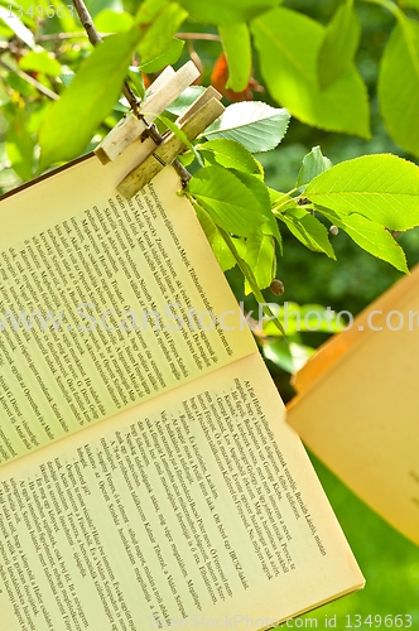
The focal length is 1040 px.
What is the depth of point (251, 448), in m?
0.60
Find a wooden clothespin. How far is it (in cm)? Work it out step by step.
Location: (171, 139)
Endpoints: (118, 189), (198, 71)
Span in pixels = √((198 - 118)² + (189 - 71)²) = 143 px
Actual span ≈ 7.3 cm
Depth = focal length × actual span / span in pixels = 1040 × 7.3 / 143 = 53.1 cm
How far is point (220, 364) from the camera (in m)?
0.59
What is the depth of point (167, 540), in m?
0.60
